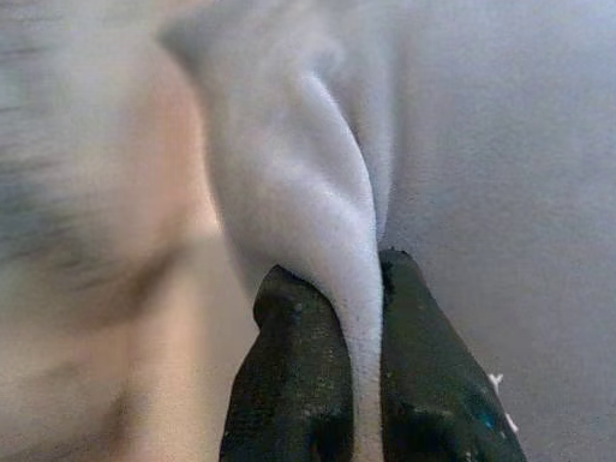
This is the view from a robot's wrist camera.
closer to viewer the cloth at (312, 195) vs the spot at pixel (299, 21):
The cloth at (312, 195)
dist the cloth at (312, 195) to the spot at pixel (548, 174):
4.8 cm
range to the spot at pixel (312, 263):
7.7 cm
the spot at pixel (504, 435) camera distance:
5.9 cm
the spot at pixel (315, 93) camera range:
10.2 cm
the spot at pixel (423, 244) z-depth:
9.9 cm
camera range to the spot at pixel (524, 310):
9.1 cm
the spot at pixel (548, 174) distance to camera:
9.7 cm
